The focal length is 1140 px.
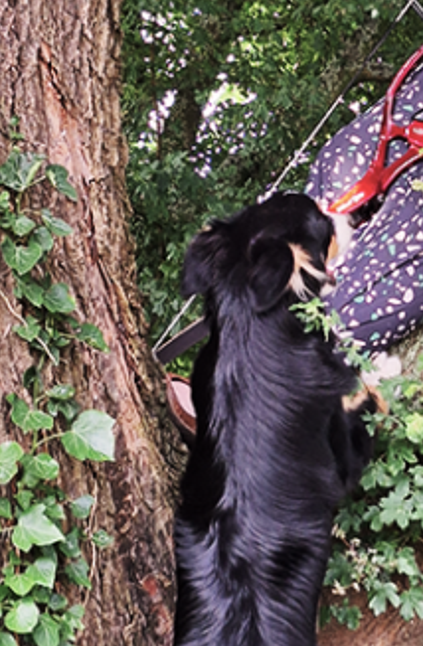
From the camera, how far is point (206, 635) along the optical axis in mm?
2236

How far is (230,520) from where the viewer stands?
7.56ft

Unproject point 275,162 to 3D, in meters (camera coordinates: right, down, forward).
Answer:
(0.29, -0.73, 5.13)

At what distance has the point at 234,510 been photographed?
232cm

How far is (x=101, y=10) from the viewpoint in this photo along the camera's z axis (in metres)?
2.51

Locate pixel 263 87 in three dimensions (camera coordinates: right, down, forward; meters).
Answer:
(0.24, -1.06, 5.11)

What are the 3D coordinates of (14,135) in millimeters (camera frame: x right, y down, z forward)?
(-380, -365, 2218)

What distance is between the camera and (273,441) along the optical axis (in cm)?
241

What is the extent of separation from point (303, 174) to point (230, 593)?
3.40m

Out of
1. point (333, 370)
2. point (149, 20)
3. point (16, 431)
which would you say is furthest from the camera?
point (149, 20)

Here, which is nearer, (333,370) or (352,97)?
(333,370)

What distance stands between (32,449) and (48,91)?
2.45 ft

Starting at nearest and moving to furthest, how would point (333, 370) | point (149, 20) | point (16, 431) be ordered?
point (16, 431)
point (333, 370)
point (149, 20)

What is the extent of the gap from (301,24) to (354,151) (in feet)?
7.98

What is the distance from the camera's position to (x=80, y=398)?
2.26m

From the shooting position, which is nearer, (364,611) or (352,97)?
(364,611)

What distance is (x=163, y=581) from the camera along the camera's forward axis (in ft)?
8.05

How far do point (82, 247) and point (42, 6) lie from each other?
523 mm

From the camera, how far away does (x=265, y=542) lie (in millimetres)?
2302

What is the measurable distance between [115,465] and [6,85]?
0.80 m

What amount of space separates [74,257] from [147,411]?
0.41 meters

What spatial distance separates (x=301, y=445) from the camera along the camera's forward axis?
95.5 inches

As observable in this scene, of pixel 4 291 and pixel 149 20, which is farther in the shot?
pixel 149 20
